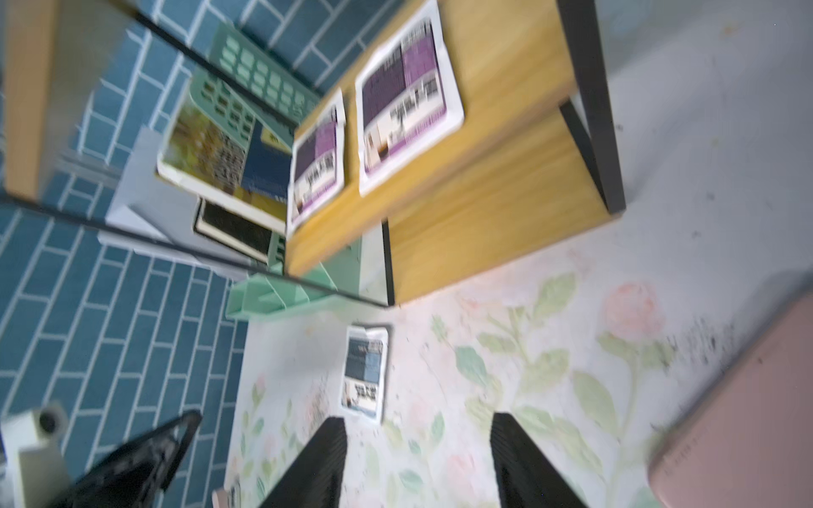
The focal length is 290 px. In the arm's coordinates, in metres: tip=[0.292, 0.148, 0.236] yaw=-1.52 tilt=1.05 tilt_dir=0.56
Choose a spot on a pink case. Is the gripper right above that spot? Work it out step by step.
Pink case: pixel (735, 457)
Where the gripper would land: (577, 404)
Gap right in the image ≈ 0.089 m
Gap up in the image ≈ -0.026 m
Image right, in the arm's axes = (cos(yaw), sin(yaw)) = (cos(-1.52), sin(-1.52)) = (0.051, -0.999)
Image up, in the arm's axes = (-sin(yaw), cos(yaw)) = (0.999, 0.051)
Move = gap right × image right + gap up × image up = 0.089 × (0.051, -0.999) + (-0.026) × (0.999, 0.051) = (-0.021, -0.090) m
Goal = tip + move = (0.292, 0.148) + (-0.021, -0.090) = (0.271, 0.058) m
Distance to move = √((-0.021)² + (-0.090)²) = 0.092 m
Lined up (within 0.02 m)? 0.092 ≥ 0.02, so no
